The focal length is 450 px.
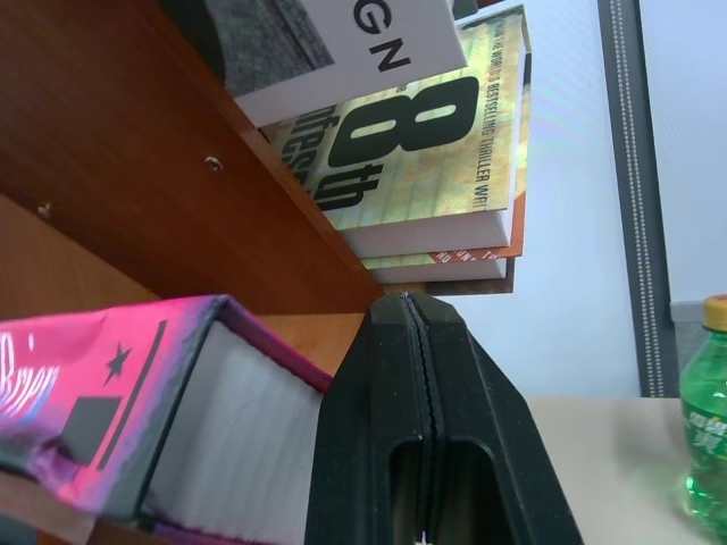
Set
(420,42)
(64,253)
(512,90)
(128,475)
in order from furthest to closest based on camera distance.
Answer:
(64,253) > (512,90) > (420,42) > (128,475)

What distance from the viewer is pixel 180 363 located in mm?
69

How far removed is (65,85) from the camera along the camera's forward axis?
0.166 metres

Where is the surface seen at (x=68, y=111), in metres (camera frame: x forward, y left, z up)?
(0.179, 0.120, 0.066)

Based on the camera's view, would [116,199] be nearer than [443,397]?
No

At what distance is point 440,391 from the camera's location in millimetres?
64

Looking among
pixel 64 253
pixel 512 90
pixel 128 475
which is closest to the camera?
pixel 128 475

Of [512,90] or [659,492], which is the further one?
[659,492]

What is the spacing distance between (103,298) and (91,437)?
0.902ft

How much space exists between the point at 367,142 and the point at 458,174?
0.215 feet

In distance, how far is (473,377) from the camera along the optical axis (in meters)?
0.066

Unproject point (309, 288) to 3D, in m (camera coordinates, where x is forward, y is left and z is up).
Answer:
(0.260, 0.032, -0.008)

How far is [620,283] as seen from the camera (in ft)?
2.415

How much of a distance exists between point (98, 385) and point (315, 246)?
5.76 inches

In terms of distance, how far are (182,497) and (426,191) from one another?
0.169 m

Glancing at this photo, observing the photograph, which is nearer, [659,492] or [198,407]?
[198,407]

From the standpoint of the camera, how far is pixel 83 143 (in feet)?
0.637

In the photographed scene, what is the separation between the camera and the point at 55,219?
265 mm

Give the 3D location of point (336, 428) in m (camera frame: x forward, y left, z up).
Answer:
(0.061, 0.004, -0.021)

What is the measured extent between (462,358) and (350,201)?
0.169 meters

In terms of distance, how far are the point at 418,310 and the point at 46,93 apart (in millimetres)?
179

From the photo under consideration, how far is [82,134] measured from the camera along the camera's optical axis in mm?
189

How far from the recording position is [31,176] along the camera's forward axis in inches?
8.95
